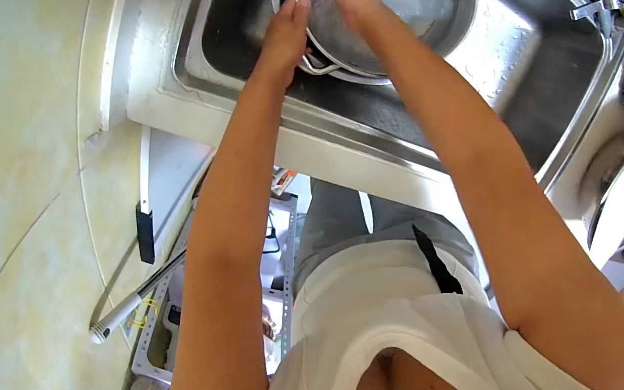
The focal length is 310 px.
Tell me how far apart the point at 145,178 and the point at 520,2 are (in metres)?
0.756

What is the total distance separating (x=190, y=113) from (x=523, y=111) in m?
0.609

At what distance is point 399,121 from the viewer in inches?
17.77

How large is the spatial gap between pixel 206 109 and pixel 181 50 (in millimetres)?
86

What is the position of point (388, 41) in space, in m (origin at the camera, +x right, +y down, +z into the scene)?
(0.084, -0.180, 0.323)

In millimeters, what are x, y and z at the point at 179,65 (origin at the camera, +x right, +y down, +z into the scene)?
(-180, -162, 353)

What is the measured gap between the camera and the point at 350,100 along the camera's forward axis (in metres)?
0.494

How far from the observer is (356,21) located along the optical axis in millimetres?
345

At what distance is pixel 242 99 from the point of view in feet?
1.099

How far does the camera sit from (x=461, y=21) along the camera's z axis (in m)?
0.369

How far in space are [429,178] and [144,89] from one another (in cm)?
42.0

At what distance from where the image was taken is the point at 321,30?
41.9 centimetres

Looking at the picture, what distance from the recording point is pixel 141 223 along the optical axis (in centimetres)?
55.6

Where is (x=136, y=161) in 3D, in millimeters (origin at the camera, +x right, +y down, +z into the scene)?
(-304, -50, 467)

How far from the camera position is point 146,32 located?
0.316 metres

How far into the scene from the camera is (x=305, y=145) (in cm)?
40.3

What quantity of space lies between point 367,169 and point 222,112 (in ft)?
0.692
